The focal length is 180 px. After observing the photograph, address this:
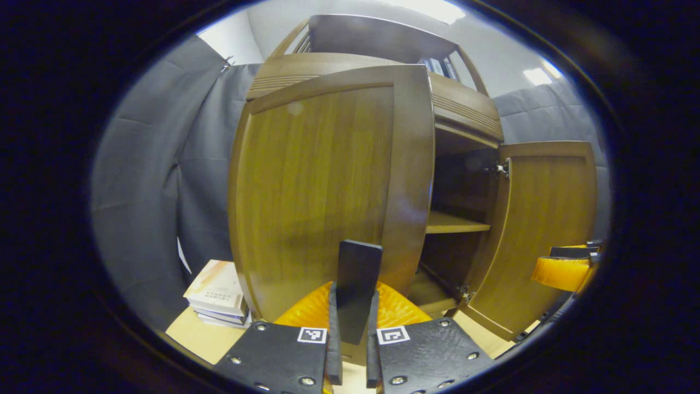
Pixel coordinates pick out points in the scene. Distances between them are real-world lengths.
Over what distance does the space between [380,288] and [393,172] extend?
0.103 meters

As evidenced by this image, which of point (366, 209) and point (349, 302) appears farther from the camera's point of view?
point (366, 209)

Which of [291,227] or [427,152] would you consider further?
[291,227]

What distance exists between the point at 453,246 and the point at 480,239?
141 mm

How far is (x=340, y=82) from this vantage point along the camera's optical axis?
0.139 meters

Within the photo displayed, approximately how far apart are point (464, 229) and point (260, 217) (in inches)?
16.02

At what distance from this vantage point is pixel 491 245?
12.76 inches

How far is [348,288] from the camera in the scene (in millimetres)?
111

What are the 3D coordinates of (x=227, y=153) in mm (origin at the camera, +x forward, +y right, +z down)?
(733, -648, -275)

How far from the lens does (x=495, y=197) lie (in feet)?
1.100

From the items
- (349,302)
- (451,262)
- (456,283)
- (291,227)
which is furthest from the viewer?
(451,262)

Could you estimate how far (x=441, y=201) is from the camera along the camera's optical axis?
616 millimetres

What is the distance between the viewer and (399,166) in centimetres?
13.2

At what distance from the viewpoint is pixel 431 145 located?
0.384 feet

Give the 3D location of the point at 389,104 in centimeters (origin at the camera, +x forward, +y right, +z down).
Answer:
(12.9, 3.4, -9.3)

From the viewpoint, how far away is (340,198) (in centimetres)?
15.0

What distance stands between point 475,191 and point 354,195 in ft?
1.502

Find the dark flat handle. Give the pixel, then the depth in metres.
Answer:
[358, 268], 0.109 metres
